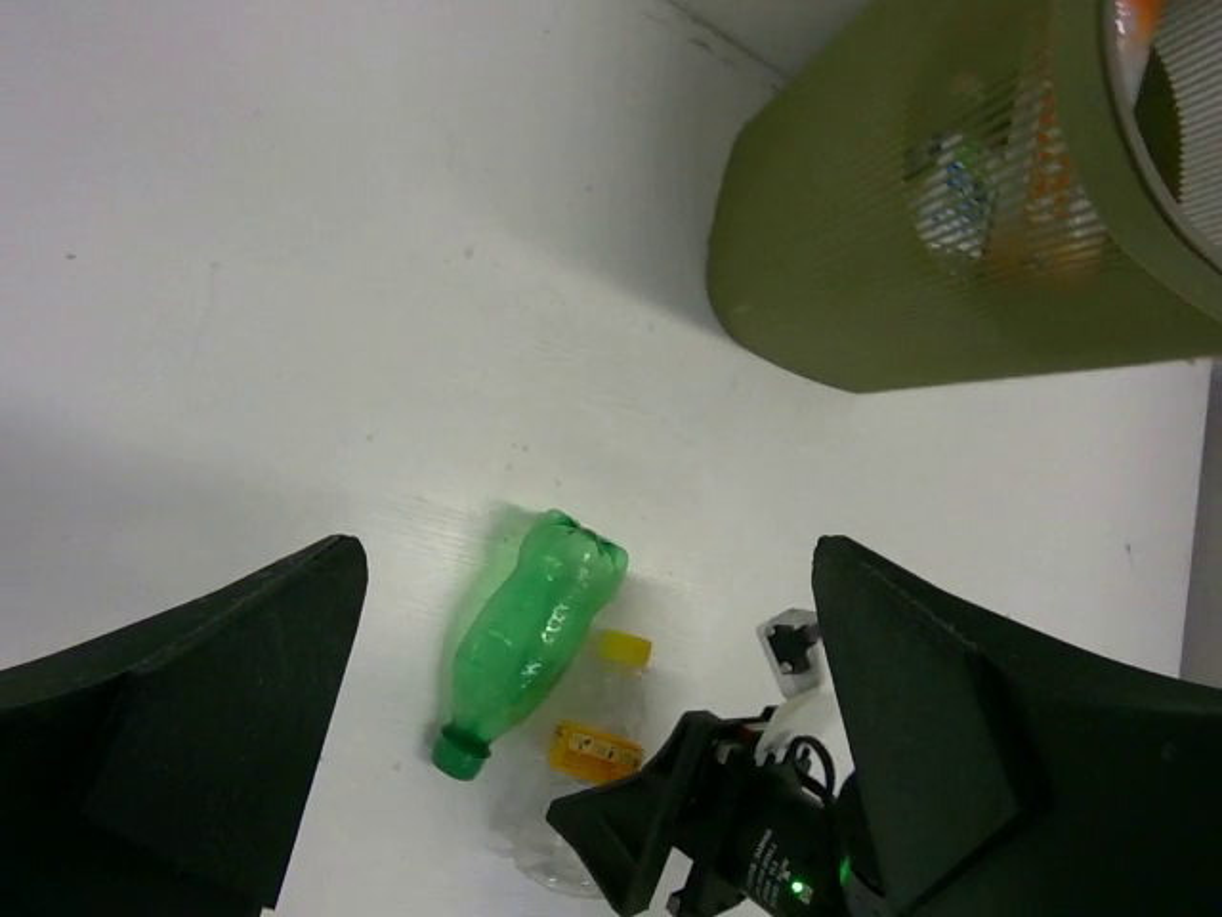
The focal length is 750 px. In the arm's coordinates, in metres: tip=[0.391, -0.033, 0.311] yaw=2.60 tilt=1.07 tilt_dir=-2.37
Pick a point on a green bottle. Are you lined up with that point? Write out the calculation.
Green bottle: at (516, 650)
Spot straight below the gripper: (376, 558)
Gap right in the image ~ 0.070 m
Gap up in the image ~ -0.050 m
Image right, in the arm's axes = (cos(yaw), sin(yaw)) = (cos(2.60), sin(2.60)) = (-0.857, 0.516)
Image up, in the arm's axes = (-sin(yaw), cos(yaw)) = (-0.516, -0.857)
Move = gap right * image right + gap up * image up = 0.070 * (-0.857, 0.516) + (-0.050) * (-0.516, -0.857) = (-0.034, 0.079) m
Target = tip + move = (0.391, -0.033) + (-0.034, 0.079) = (0.357, 0.046) m
Distance to move = sqrt((-0.034)**2 + 0.079**2) = 0.086 m
Lined up (within 0.02 m)? 0.086 >= 0.02, so no
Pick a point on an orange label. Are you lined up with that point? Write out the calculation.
Orange label: at (592, 755)
Spot straight below the gripper: (376, 558)
Gap right in the image ~ 0.119 m
Gap up in the image ~ -0.114 m
Image right, in the arm's axes = (cos(yaw), sin(yaw)) = (cos(2.60), sin(2.60)) = (-0.857, 0.516)
Image up, in the arm's axes = (-sin(yaw), cos(yaw)) = (-0.516, -0.857)
Move = gap right * image right + gap up * image up = 0.119 * (-0.857, 0.516) + (-0.114) * (-0.516, -0.857) = (-0.043, 0.159) m
Target = tip + move = (0.391, -0.033) + (-0.043, 0.159) = (0.348, 0.126) m
Distance to move = sqrt((-0.043)**2 + 0.159**2) = 0.165 m
Lined up (within 0.02 m)? 0.165 >= 0.02, so no
